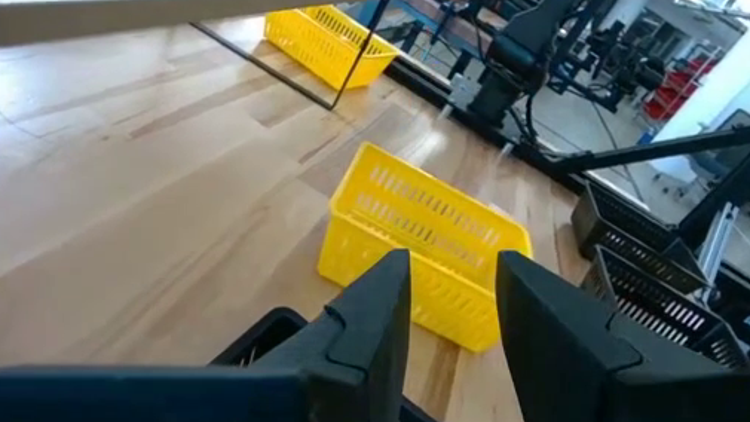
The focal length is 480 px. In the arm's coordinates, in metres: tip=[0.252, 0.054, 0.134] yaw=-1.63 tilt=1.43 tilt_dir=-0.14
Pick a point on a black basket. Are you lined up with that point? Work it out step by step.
Black basket: pixel (238, 354)
Where the gripper would land if lowered vertically: below the image
Gap right in the image ~ -0.034 m
Gap up in the image ~ 0.049 m
Image right, in the arm's axes = (cos(yaw), sin(yaw)) = (cos(-1.63), sin(-1.63)) = (-0.059, -0.998)
Image up, in the arm's axes = (-sin(yaw), cos(yaw)) = (0.998, -0.059)
Move = gap right * image right + gap up * image up = -0.034 * (-0.059, -0.998) + 0.049 * (0.998, -0.059) = (0.051, 0.031) m
Target = tip + move = (0.252, 0.054) + (0.051, 0.031) = (0.303, 0.085) m
Distance to move = sqrt(0.051**2 + 0.031**2) = 0.060 m
Lined up (within 0.02 m)? 0.060 >= 0.02, so no
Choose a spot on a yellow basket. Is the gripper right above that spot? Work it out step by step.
Yellow basket: pixel (400, 210)
Where the gripper would land if lowered vertically: below the image
Gap right in the image ~ 0.044 m
Gap up in the image ~ 0.256 m
Image right, in the arm's axes = (cos(yaw), sin(yaw)) = (cos(-1.63), sin(-1.63)) = (-0.059, -0.998)
Image up, in the arm's axes = (-sin(yaw), cos(yaw)) = (0.998, -0.059)
Move = gap right * image right + gap up * image up = 0.044 * (-0.059, -0.998) + 0.256 * (0.998, -0.059) = (0.253, -0.059) m
Target = tip + move = (0.252, 0.054) + (0.253, -0.059) = (0.505, -0.005) m
Distance to move = sqrt(0.253**2 + (-0.059)**2) = 0.260 m
Lined up (within 0.02 m)? 0.260 >= 0.02, so no
